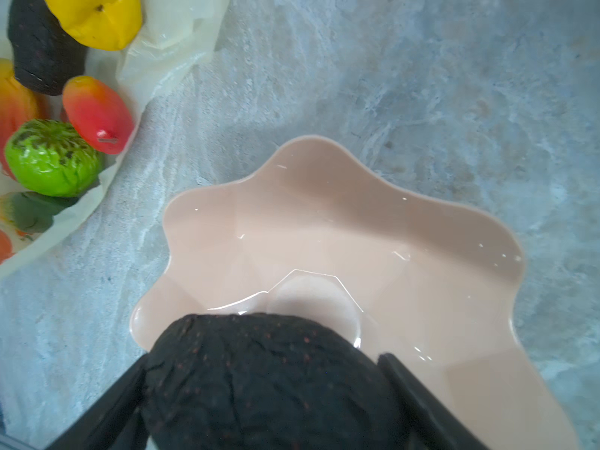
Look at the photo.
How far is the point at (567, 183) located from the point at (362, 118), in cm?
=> approx. 12.7 cm
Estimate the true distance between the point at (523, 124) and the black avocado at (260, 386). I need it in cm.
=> approx. 20.8 cm
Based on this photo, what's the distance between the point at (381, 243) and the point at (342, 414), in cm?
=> approx. 14.7 cm
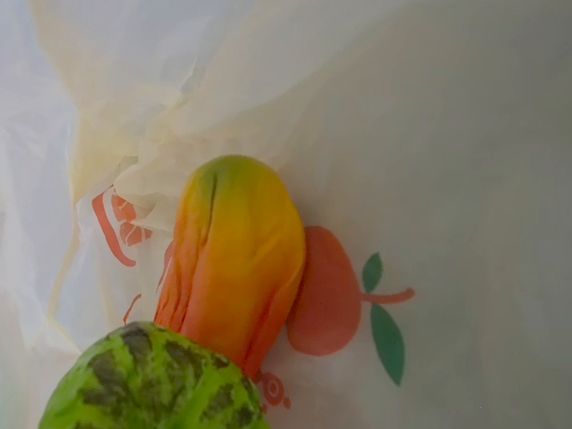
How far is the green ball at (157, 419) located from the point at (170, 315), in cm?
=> approx. 5.1 cm
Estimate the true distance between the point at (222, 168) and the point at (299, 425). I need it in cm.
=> approx. 9.5 cm
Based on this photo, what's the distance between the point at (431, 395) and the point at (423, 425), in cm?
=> approx. 0.9 cm
